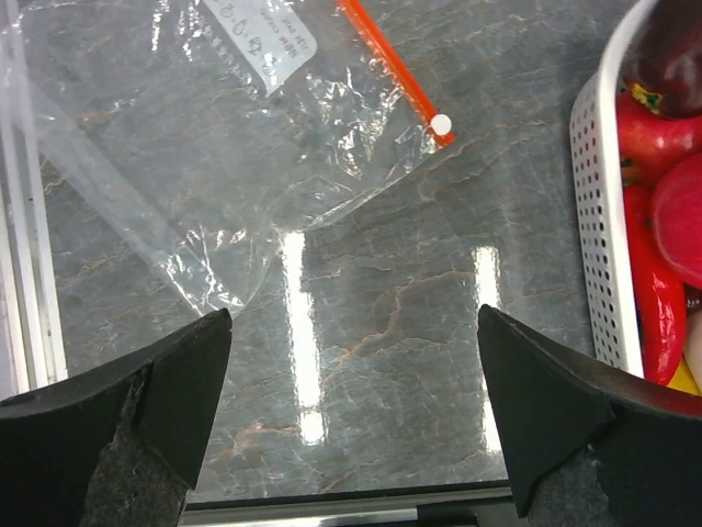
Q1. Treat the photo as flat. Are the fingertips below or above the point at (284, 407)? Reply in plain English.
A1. In the photo, the fingertips are above the point at (284, 407).

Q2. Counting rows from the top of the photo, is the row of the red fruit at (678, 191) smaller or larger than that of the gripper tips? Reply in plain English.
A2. The row number is smaller for the red fruit at (678, 191).

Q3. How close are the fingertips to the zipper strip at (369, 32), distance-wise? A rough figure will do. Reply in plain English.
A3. The gap is 269 mm.

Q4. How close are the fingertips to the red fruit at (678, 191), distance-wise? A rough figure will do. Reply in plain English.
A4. The gap is 202 mm.

